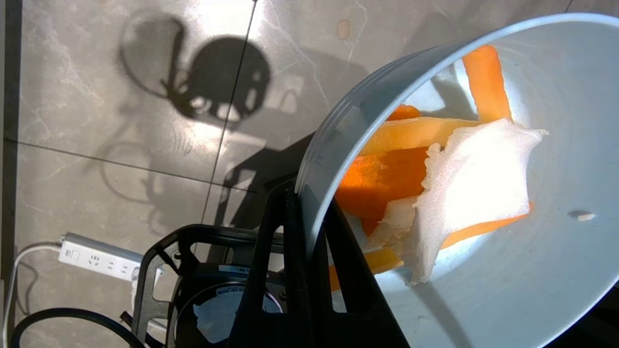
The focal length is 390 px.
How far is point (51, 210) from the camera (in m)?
0.791
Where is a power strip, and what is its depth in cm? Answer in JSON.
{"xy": [86, 254], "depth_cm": 81.4}
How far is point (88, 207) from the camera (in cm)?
80.0
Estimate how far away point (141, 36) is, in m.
0.674
